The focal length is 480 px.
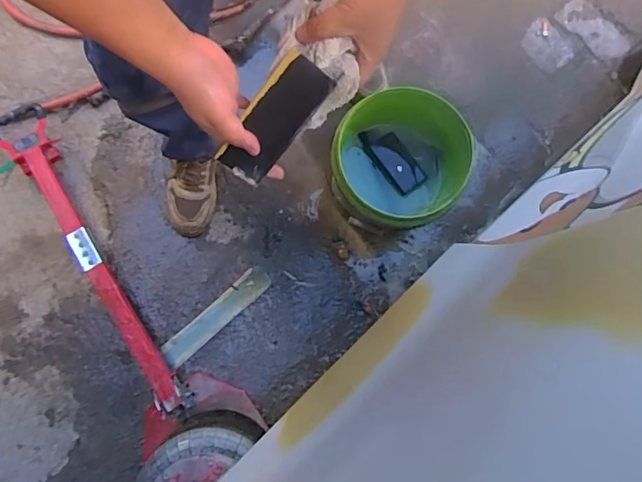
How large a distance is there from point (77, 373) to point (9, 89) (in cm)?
69.7

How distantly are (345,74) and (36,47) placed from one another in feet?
3.302

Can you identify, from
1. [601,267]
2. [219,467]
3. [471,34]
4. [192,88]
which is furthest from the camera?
[471,34]

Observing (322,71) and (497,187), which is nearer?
(322,71)

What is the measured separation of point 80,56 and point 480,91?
3.278 feet

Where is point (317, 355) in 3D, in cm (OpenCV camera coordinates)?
(-1.2, 23.5, 103.1)

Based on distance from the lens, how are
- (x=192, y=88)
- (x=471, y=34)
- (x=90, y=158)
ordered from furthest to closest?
(x=471, y=34)
(x=90, y=158)
(x=192, y=88)

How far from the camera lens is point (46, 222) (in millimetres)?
991

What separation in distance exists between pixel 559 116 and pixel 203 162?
86.2 centimetres

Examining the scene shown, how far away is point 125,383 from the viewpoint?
960mm

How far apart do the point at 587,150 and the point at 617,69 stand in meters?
0.728

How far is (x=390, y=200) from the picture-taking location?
1033mm

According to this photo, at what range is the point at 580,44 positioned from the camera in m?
1.243

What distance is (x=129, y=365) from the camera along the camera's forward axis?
969mm

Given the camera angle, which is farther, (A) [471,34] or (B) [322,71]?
(A) [471,34]

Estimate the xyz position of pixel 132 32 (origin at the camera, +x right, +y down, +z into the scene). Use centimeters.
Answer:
(-16.8, -18.5, 40.3)

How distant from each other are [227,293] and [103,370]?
288 mm

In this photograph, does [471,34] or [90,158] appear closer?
[90,158]

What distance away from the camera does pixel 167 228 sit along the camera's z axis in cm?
105.3

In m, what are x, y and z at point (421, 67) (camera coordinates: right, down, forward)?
(0.251, -0.441, 1.212)

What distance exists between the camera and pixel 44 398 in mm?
927

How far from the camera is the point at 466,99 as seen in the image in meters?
1.195

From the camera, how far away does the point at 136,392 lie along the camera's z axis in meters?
0.957
